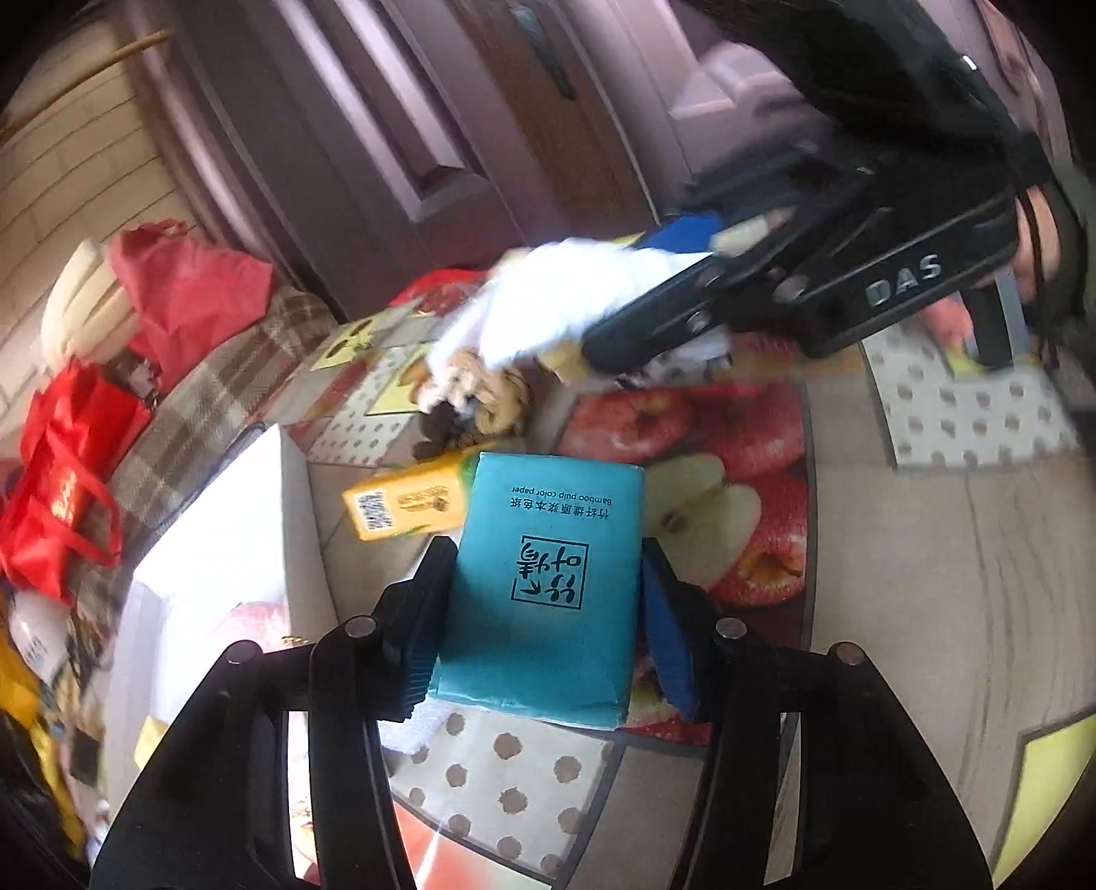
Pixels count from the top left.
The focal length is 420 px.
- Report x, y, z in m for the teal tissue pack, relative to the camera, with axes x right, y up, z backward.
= [-0.001, -0.044, -0.091]
